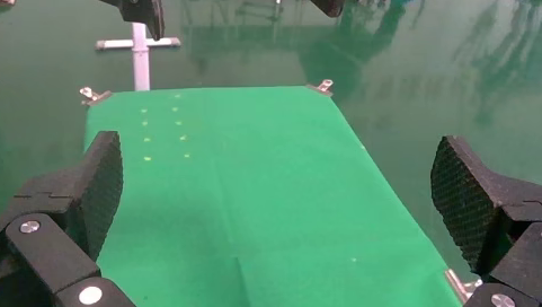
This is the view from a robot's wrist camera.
Taking the spot at (x=346, y=303) as the reference, the spot at (x=41, y=33) is farther away by 2.3 meters.
From the camera's viewpoint, the closer of the spot at (x=318, y=175) and the spot at (x=266, y=75) is the spot at (x=318, y=175).
Comparing the spot at (x=187, y=202) with the spot at (x=389, y=91), the object at greater depth is the spot at (x=389, y=91).
The scene depth at the spot at (x=509, y=38) is 3.5 meters.
The Euclidean distance from the spot at (x=41, y=33) to the spot at (x=318, y=175) measures 2.7 meters.
The spot at (x=187, y=202) and the spot at (x=389, y=91) sit about 2.2 meters from each other.
